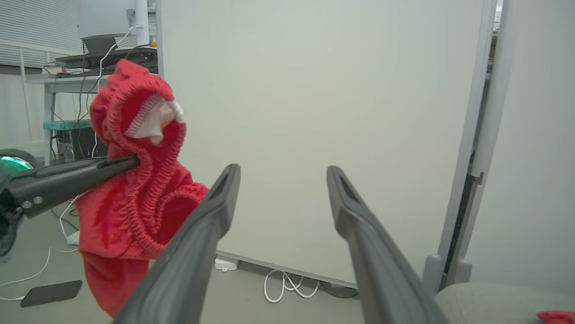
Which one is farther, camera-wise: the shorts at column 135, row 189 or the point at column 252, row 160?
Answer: the point at column 252, row 160
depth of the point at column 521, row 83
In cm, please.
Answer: roughly 49.5 cm
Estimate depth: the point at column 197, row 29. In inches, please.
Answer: roughly 28.4 in
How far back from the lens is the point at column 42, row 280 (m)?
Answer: roughly 0.773 m
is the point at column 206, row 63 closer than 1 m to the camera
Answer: yes
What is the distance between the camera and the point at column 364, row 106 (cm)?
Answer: roughly 61.9 cm
